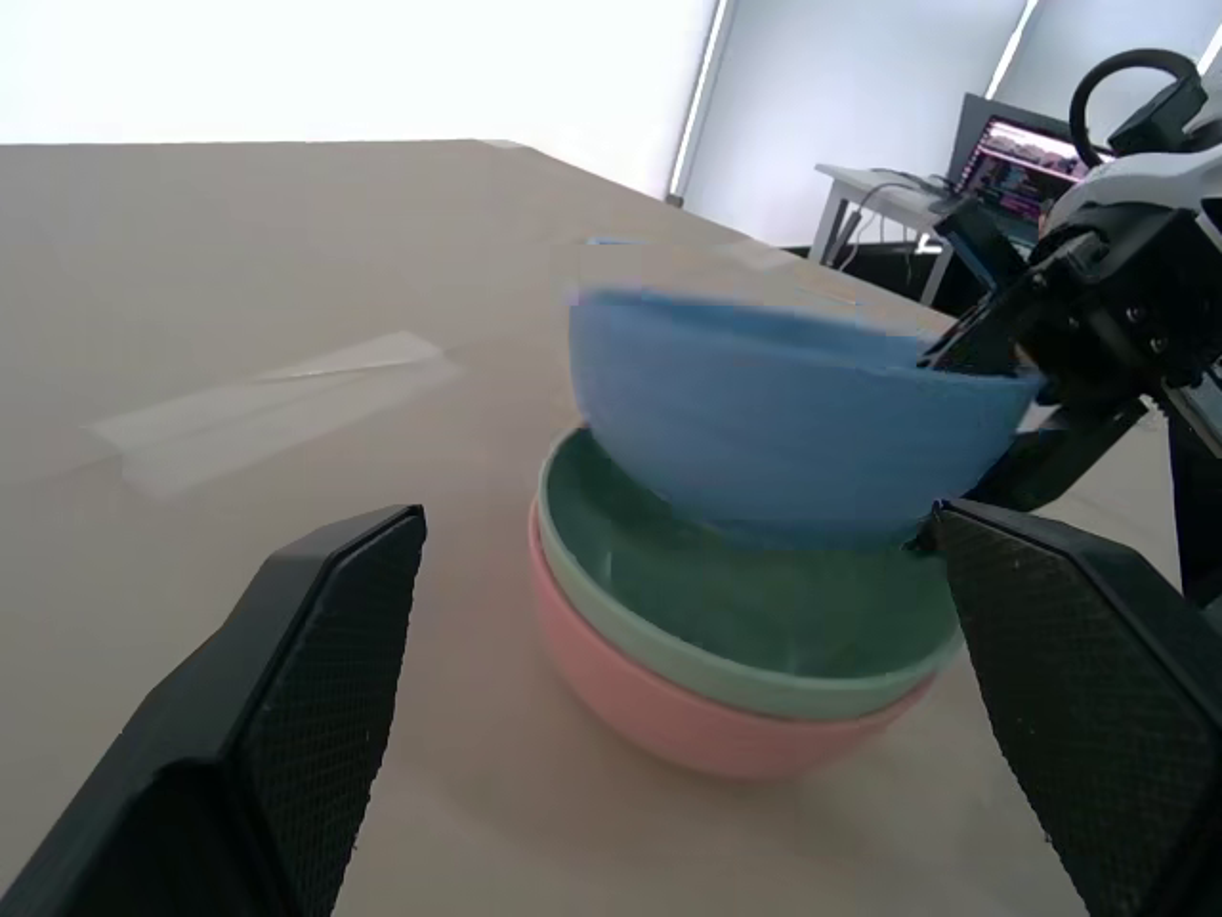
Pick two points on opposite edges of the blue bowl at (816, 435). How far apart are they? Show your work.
True size ≈ 11.1 cm
Edge pixels: (575, 392), (987, 467)
Size in pixels = √((987 - 575)² + (467 - 392)²) = 419 px
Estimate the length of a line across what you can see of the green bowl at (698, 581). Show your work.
True size ≈ 10.6 cm
Edge pixels: (541, 524), (937, 670)
Size in pixels = √((937 - 541)² + (670 - 524)²) = 422 px
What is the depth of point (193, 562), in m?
0.258
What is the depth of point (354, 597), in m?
0.077
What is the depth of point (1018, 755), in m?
0.082
